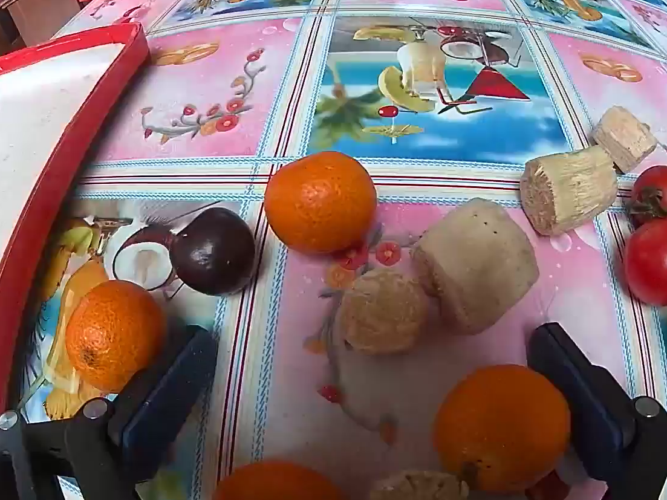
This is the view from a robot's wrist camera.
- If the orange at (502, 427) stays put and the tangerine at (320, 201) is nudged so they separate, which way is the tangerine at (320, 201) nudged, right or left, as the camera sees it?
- Left
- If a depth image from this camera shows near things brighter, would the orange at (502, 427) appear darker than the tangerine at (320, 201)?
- No
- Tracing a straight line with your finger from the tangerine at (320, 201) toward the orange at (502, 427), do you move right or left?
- Right
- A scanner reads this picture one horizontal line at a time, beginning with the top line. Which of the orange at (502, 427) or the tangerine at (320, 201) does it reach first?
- The tangerine
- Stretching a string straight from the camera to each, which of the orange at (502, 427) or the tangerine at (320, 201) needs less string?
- The orange
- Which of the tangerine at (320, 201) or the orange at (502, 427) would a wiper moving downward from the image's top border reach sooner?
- The tangerine
